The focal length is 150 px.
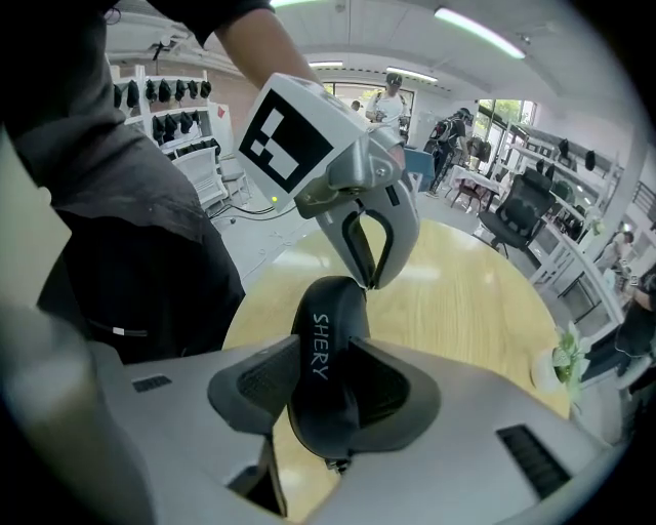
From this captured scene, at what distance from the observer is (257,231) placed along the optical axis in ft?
5.27

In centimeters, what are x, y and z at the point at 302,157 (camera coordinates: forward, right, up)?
(8.8, -1.5, 6.6)

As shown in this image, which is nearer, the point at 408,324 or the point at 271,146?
the point at 271,146

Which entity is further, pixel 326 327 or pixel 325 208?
pixel 325 208

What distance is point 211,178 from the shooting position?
121.6cm

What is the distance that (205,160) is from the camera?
3.478 feet

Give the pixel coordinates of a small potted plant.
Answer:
(567,359)

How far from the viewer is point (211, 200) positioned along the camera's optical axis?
1.30 metres

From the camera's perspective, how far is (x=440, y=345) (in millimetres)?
148

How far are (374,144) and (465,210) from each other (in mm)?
3556

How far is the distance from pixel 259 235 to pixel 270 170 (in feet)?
5.28

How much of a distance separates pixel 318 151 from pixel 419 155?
6.149ft

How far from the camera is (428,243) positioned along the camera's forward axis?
0.930ft

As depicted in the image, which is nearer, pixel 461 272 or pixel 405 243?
pixel 405 243

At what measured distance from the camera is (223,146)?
1.84m

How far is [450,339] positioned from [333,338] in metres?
0.16

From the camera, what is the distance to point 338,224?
149 millimetres

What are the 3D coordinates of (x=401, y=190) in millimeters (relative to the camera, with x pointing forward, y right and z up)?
(103, 56, 53)
